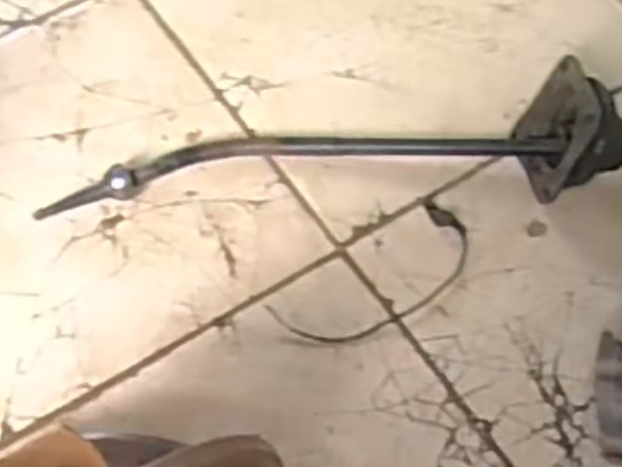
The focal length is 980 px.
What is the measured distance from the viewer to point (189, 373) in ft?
2.542

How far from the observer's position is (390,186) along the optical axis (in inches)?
33.55

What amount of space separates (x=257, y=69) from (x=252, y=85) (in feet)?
0.057

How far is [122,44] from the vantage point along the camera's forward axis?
941 millimetres

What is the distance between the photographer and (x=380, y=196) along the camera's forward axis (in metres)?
0.849

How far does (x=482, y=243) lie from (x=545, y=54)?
0.675ft

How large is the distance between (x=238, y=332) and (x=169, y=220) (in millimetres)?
127

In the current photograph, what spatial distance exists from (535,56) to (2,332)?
532 millimetres

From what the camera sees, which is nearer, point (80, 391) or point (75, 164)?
point (80, 391)

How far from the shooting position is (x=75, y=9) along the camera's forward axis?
3.163 feet

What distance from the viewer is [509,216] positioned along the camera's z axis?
0.835m

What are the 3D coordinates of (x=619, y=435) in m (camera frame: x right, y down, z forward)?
(0.236, 0.154, 0.738)

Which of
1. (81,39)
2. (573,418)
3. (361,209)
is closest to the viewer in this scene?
(573,418)

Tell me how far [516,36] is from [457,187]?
0.572 feet

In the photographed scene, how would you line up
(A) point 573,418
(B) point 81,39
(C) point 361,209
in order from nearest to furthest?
1. (A) point 573,418
2. (C) point 361,209
3. (B) point 81,39

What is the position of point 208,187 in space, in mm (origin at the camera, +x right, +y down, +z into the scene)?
(-91, -40, 864)

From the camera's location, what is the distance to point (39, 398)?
2.545ft

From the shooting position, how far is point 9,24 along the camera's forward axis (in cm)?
96.5

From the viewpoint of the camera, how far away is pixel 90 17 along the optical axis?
96.0 cm

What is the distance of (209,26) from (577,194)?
38.3cm

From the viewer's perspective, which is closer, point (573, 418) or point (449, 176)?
point (573, 418)

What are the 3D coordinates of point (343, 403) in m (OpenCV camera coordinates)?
(0.025, 0.133, 0.760)

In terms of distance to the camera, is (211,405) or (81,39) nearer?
(211,405)
